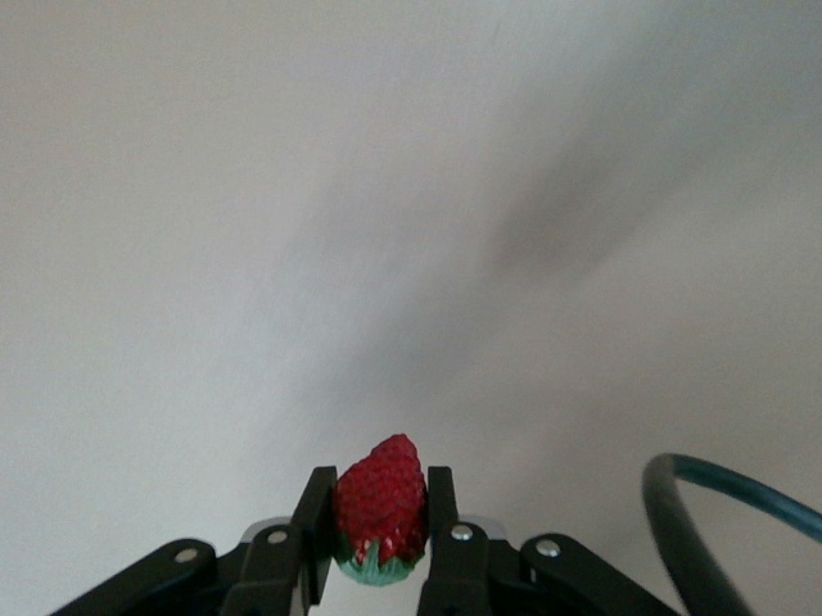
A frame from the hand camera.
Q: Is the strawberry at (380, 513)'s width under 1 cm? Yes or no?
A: No
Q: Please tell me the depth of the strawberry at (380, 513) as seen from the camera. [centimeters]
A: Approx. 13.2 cm
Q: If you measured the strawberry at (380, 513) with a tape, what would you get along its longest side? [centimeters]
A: Approx. 4.0 cm
